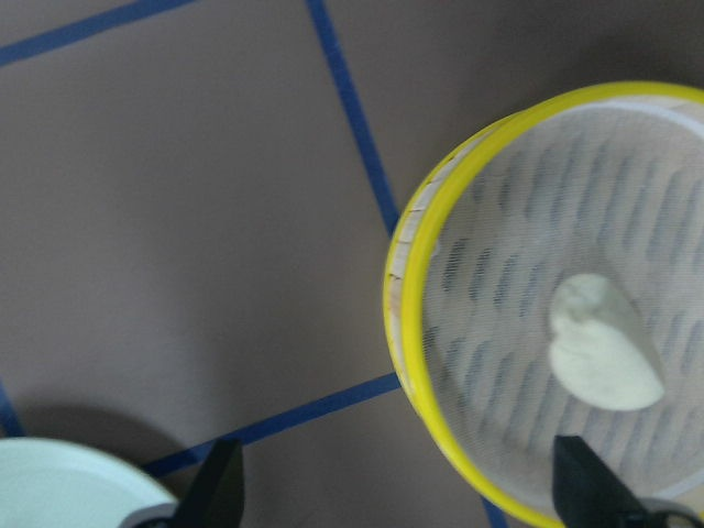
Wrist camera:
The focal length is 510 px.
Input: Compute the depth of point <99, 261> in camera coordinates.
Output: 28.1 centimeters
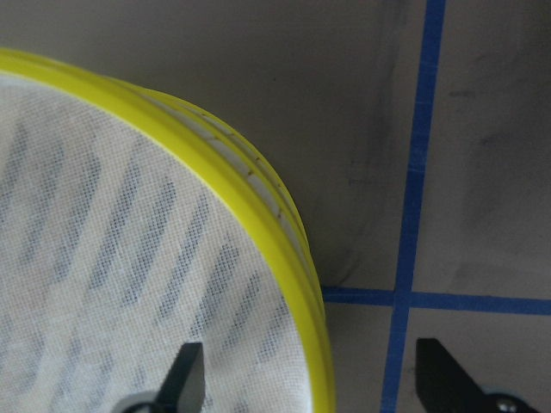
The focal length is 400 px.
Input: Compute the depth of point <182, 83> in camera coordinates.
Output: 21.9 centimeters
